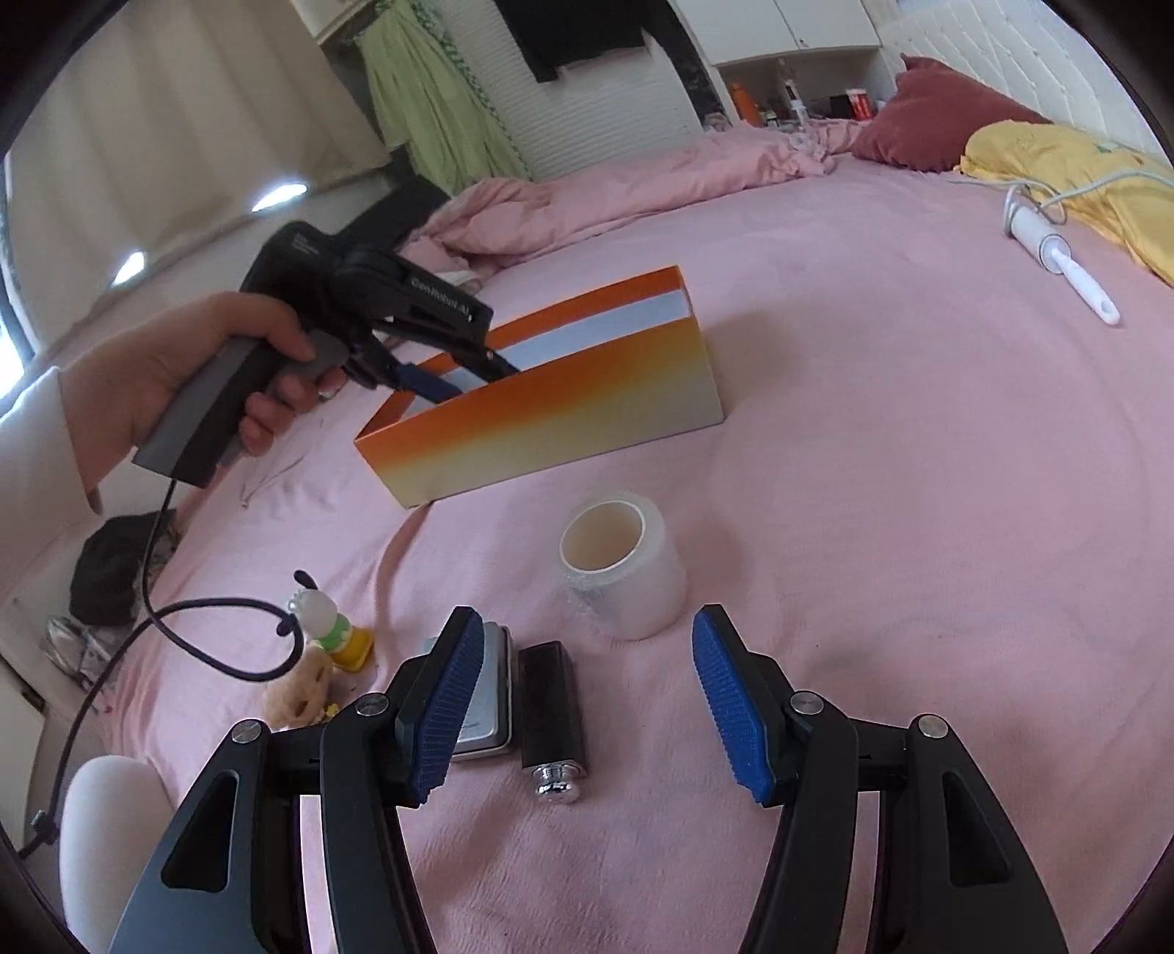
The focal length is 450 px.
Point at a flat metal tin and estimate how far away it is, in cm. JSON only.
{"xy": [492, 690], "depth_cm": 14.9}
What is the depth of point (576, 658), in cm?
17.0
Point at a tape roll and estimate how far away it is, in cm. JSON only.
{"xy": [624, 566], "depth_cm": 14.6}
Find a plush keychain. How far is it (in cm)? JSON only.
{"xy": [301, 694], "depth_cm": 18.1}
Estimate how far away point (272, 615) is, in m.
0.295
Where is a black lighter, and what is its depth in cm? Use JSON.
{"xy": [551, 705], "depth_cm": 14.3}
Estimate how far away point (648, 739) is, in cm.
13.3
